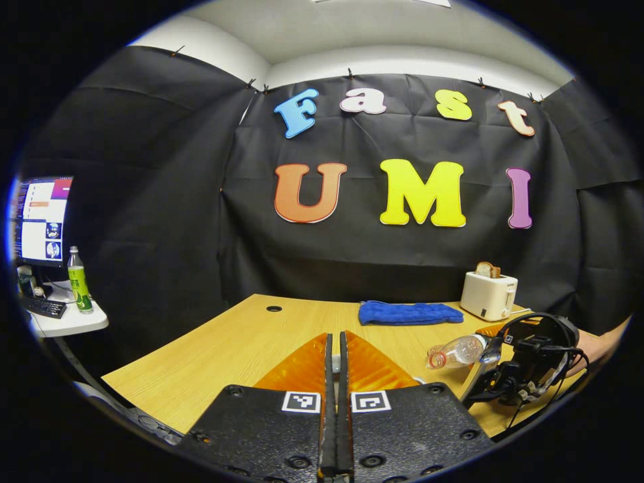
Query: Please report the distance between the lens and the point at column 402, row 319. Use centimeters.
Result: around 56 centimeters
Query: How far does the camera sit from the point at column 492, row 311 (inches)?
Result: around 18 inches
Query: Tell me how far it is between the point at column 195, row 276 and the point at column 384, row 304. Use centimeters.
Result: around 77 centimeters
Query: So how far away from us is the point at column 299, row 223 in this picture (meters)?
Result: around 0.86 meters
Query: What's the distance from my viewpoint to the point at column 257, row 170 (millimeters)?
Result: around 934 millimeters
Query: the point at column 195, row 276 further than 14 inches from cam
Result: yes
